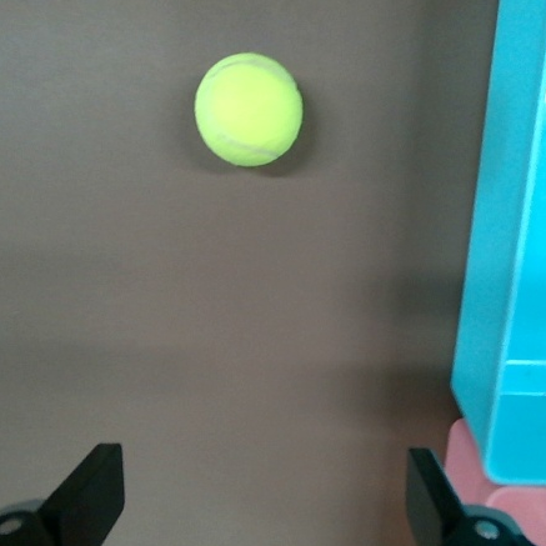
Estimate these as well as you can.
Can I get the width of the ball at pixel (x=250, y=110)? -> 6.7 cm
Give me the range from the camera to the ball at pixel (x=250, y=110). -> 28.8 cm
